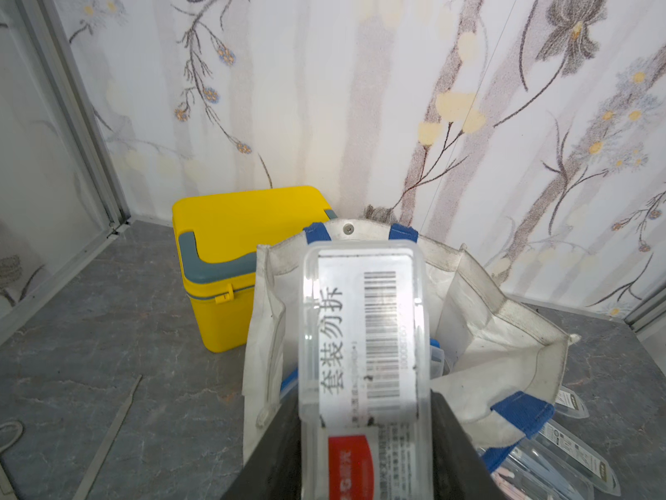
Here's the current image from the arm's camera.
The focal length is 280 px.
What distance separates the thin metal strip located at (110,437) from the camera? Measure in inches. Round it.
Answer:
Roughly 13 inches
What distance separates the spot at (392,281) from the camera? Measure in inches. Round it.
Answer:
Roughly 3 inches
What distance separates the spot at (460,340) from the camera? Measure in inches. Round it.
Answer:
Roughly 13 inches
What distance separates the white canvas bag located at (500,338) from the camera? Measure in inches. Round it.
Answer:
Roughly 11 inches
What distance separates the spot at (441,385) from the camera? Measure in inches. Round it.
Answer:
Roughly 11 inches
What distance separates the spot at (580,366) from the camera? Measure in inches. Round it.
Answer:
Roughly 19 inches
